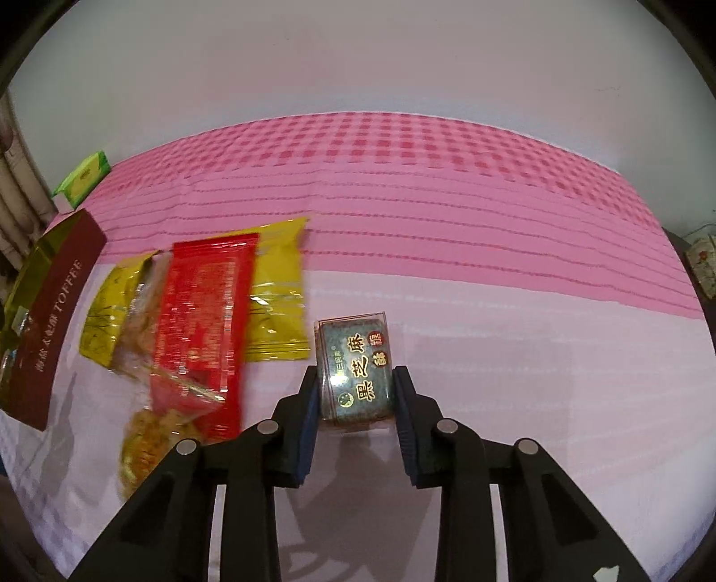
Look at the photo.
so where's the red pack relative to the camera? x, y, z please, in cm, axes x right, y down, z forward. (-7.7, -0.2, 12.7)
With the camera at the origin and axes x right, y down, z forward, what are the coordinates of the small grey-green sesame cake packet in cm? (-0.2, 1.7, 11.3)
